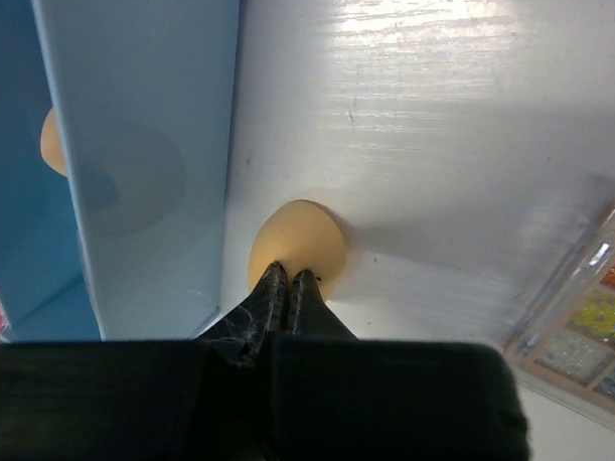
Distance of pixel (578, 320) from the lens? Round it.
5 inches
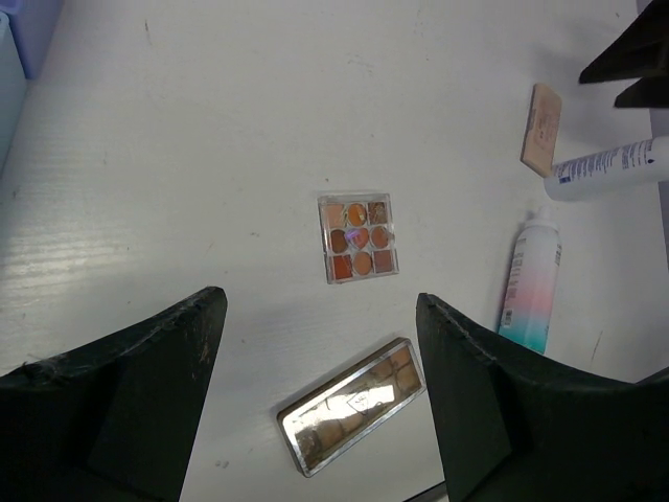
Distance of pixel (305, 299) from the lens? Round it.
13 inches
